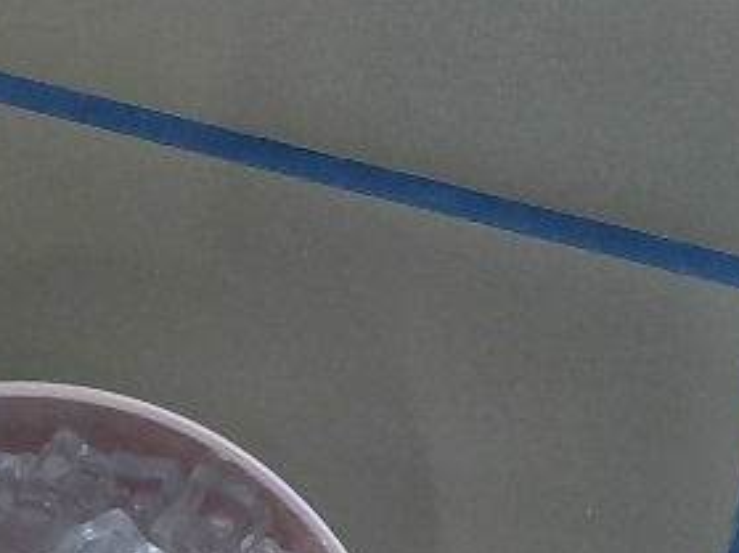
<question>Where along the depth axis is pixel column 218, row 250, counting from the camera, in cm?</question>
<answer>39.9 centimeters</answer>
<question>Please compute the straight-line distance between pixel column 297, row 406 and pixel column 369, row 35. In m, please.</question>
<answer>0.124 meters</answer>
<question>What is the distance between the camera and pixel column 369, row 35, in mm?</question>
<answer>405 millimeters</answer>
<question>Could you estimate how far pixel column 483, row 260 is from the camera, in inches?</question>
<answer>15.6 inches</answer>
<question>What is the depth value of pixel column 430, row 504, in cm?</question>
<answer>39.1 centimeters</answer>
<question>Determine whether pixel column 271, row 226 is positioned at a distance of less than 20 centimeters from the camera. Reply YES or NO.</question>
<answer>NO</answer>
